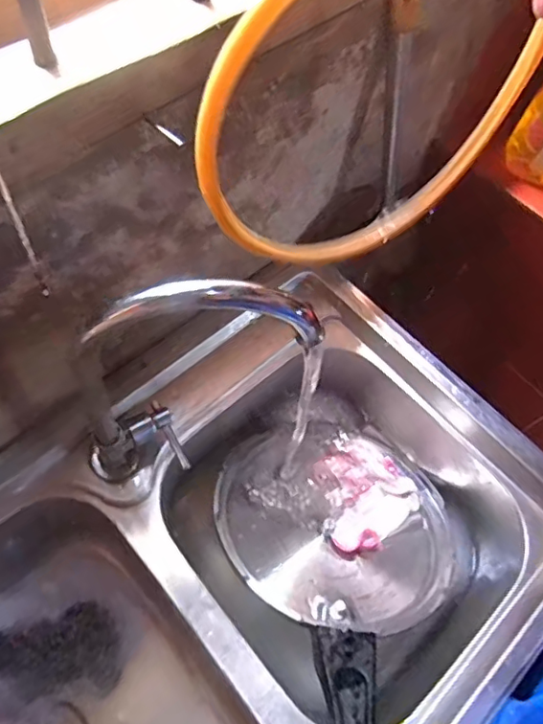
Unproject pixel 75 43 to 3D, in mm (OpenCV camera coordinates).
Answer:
(-121, -197, 323)

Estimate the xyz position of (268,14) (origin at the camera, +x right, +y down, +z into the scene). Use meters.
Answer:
(-0.001, -0.188, 0.288)

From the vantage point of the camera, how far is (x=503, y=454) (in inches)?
24.46

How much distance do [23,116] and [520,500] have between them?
58.3cm

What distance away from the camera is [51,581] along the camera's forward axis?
2.162ft

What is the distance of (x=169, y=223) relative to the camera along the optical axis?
1.528 ft

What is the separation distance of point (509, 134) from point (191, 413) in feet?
1.855

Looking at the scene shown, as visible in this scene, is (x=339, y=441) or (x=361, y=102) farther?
(x=339, y=441)

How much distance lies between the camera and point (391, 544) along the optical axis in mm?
694

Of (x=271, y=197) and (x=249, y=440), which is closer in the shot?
(x=271, y=197)

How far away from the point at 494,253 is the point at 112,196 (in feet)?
2.064

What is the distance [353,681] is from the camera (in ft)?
1.726

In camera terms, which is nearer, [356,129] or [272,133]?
[272,133]

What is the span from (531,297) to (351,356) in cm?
34.7

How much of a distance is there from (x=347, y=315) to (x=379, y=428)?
0.533 feet

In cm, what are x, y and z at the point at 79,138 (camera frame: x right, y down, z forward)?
(-12.0, -14.0, 33.3)

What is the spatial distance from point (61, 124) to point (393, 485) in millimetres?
561

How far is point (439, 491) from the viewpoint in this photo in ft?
2.339

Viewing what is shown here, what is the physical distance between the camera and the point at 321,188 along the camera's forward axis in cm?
62.5

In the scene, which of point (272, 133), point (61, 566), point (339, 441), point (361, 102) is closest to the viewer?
point (272, 133)

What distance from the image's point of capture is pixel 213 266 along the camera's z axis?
22.40 inches

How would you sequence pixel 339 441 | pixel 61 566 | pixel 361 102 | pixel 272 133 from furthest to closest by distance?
pixel 339 441 → pixel 61 566 → pixel 361 102 → pixel 272 133

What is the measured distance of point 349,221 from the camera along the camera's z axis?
796 millimetres
